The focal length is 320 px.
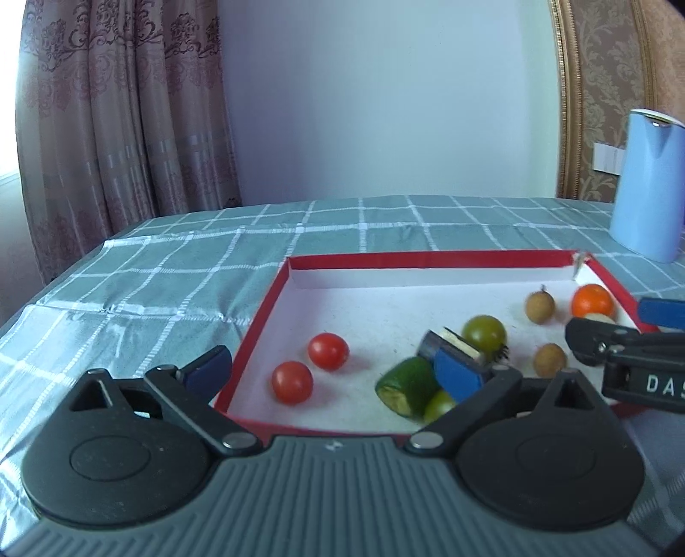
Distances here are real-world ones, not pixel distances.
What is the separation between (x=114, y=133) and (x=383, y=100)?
0.84 m

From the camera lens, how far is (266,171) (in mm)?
1212

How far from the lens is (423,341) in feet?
0.61

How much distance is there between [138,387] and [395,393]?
0.13 metres

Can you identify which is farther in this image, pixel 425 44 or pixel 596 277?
pixel 425 44

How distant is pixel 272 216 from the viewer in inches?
21.37

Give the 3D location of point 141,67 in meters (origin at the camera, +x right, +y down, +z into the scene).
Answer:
(-0.591, -0.628, 0.698)

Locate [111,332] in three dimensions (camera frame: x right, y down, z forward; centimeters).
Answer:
(-22.3, 6.1, 26.0)

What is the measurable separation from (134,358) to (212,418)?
217 mm

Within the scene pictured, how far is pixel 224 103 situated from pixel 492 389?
134.7 centimetres

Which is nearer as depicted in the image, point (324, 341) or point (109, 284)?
point (324, 341)

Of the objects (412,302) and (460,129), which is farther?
(460,129)

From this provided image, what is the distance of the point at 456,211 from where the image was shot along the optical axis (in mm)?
499

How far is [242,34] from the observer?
95.7 centimetres

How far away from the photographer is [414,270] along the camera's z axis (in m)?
0.29

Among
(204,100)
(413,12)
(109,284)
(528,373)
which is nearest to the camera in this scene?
(528,373)

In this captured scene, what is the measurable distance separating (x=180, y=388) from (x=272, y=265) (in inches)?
11.51

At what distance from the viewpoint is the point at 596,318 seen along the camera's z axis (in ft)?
0.59

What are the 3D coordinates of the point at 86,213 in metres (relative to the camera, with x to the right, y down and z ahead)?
(-0.687, -0.160, 0.678)

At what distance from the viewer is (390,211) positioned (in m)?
0.52

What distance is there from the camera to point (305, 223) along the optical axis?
0.47 m

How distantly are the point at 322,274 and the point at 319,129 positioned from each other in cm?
92.5

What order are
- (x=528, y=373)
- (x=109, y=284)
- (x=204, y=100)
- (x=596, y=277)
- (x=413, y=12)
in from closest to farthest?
(x=528, y=373)
(x=596, y=277)
(x=109, y=284)
(x=413, y=12)
(x=204, y=100)
